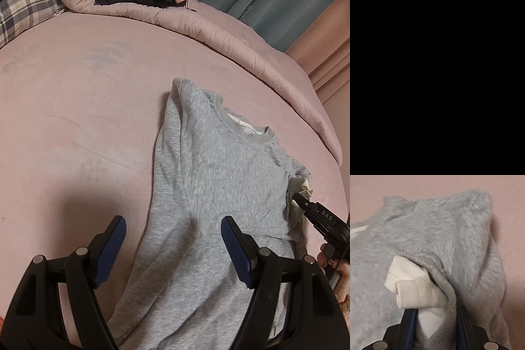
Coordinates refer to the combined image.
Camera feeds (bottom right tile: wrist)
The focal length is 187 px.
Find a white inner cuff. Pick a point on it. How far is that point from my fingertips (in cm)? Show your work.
Where the fingertips would meet: pixel (439, 315), depth ≈ 12.9 cm
White inner cuff: pixel (411, 288), depth ≈ 11.0 cm
Forward = object depth − fingertip depth = 11.0 − 12.9 = -1.9 cm
Right of the fingertips ≈ -1.7 cm
Down from the fingertips ≈ -2.2 cm
Distance = √(forward² + right² + down²) = √((-1.9)² + (-1.7)² + (-2.2)²) = 3.4 cm
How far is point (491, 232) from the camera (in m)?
0.161
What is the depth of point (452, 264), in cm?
15.1
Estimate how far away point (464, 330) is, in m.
0.090
